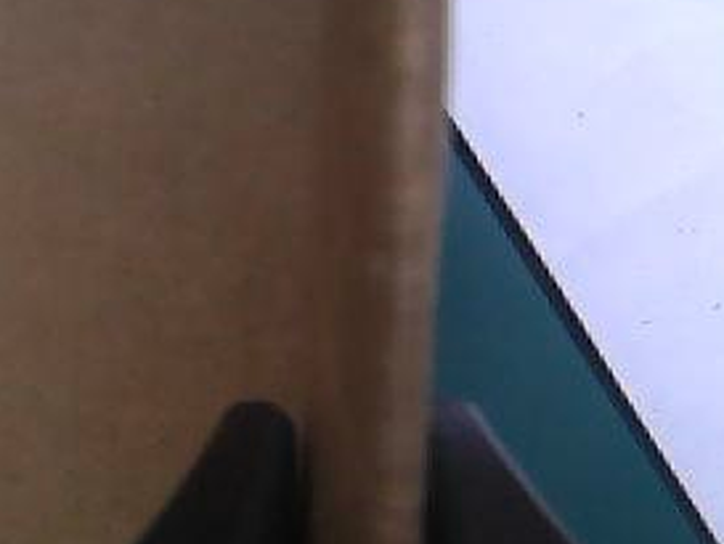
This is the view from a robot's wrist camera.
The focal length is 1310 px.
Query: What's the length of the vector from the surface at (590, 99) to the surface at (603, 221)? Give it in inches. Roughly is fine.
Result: 1 in
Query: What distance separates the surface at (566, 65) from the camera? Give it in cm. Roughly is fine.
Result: 25 cm
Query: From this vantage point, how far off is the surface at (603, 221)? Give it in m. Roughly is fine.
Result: 0.26 m
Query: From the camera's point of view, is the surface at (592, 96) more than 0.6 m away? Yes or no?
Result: no
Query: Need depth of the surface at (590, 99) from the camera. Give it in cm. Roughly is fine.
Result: 25 cm
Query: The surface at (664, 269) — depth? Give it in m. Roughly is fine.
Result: 0.26 m
